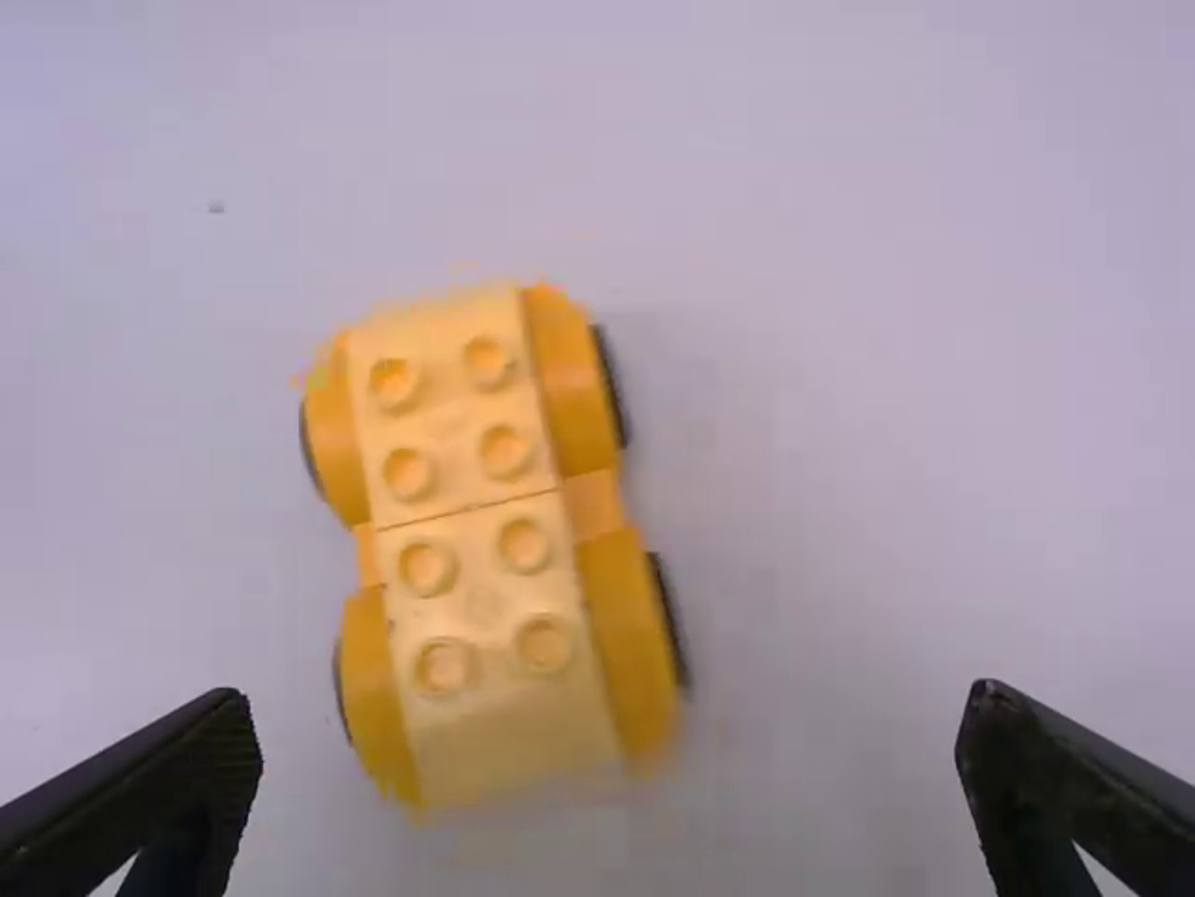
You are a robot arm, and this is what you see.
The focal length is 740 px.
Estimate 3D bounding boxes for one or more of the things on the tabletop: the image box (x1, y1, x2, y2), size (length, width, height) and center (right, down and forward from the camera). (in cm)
- yellow toy car: [301, 284, 685, 807]; [8.6, 5.6, 4.0]; [-2.0, 1.7, 13.7] cm

